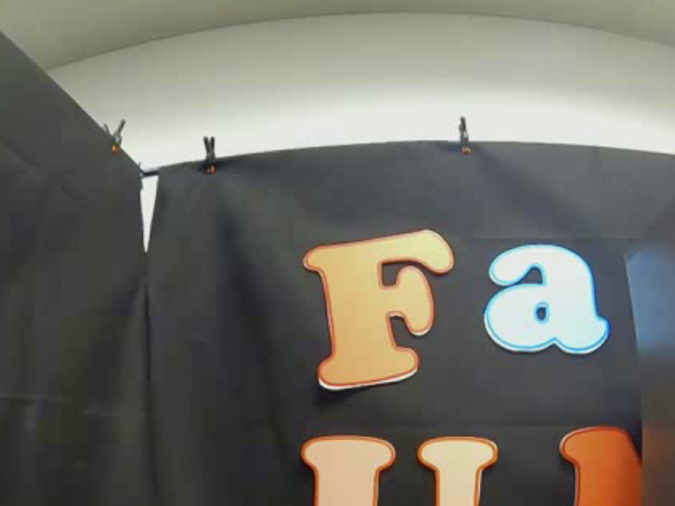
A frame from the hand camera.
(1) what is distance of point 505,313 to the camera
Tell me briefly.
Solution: 0.96 meters or so.
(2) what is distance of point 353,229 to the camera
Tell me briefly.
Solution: 1.10 meters or so.
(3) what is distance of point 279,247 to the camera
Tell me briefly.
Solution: 1.10 meters or so.
